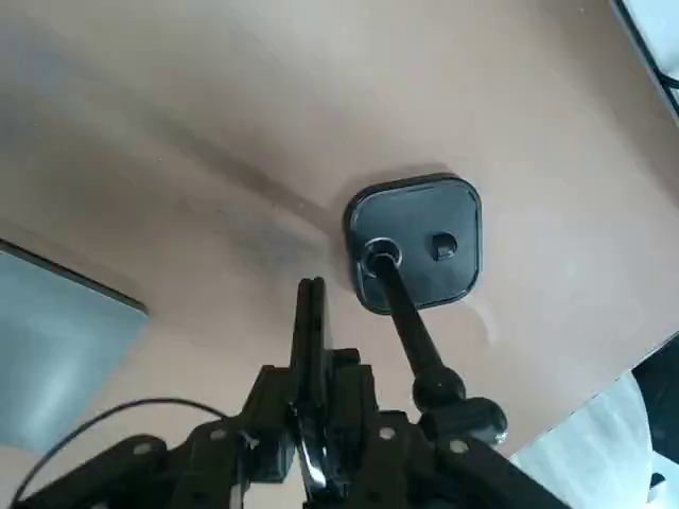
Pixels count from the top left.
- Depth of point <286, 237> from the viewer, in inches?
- about 14.2 in
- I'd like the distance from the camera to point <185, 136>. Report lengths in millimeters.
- about 304 mm
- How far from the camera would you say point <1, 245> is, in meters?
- about 0.311 m
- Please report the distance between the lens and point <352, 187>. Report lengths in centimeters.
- about 34.9 cm
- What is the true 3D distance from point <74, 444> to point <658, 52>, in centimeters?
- about 67.3 cm
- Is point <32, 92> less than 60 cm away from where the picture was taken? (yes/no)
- yes
